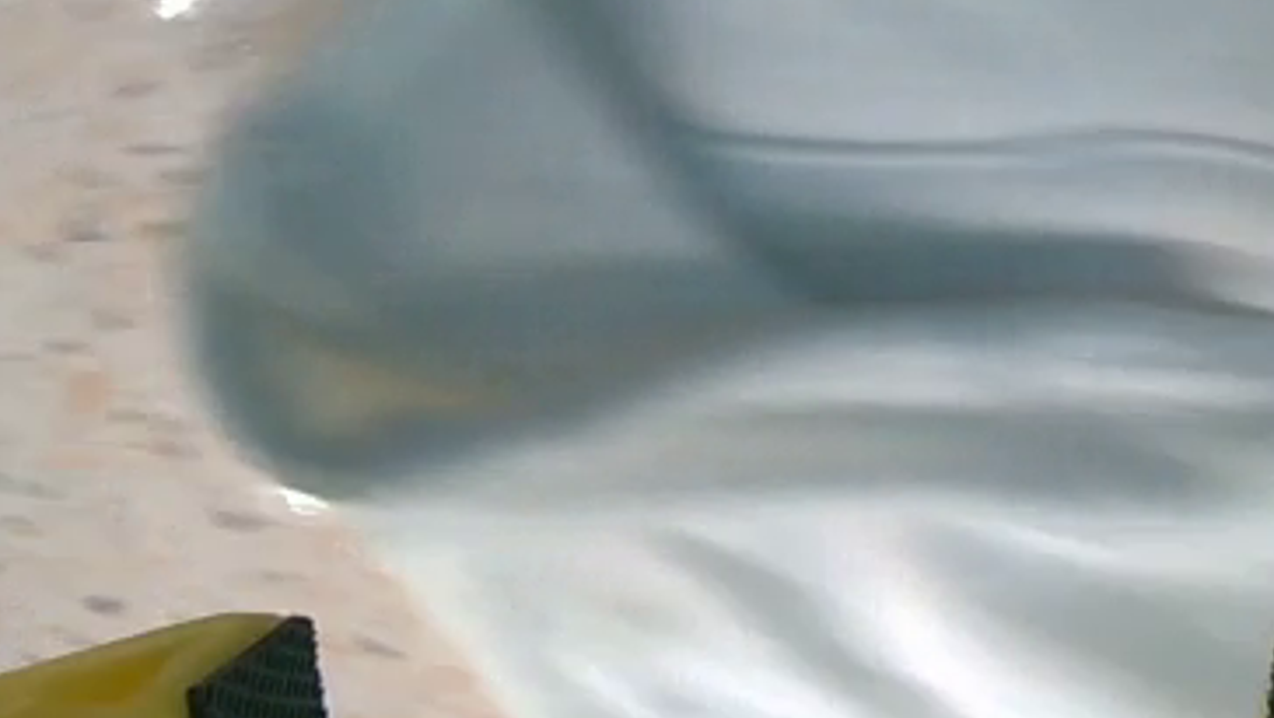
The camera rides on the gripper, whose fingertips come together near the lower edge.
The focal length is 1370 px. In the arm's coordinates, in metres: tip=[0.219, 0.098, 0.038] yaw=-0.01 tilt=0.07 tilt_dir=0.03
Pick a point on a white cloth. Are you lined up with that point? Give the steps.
White cloth: at (869, 344)
Spot straight below the gripper: (758, 412)
Offset right in the picture ≈ 0.010 m
Offset up in the picture ≈ 0.005 m
Picture right, in the arm's axes = (cos(yaw), sin(yaw)) = (cos(-0.01), sin(-0.01)) = (1.000, -0.010)
Picture up, in the arm's axes = (-sin(yaw), cos(yaw)) = (0.010, 1.000)
Move = offset right * picture right + offset up * picture up = 0.010 * (1.000, -0.010) + 0.005 * (0.010, 1.000) = (0.010, 0.005) m
New position = tip + move = (0.219, 0.098) + (0.010, 0.005) = (0.229, 0.103) m
Distance to move = sqrt(0.010^2 + 0.005^2) = 0.011 m
Lined up (within 0.02 m)? 0.011 < 0.02, so yes
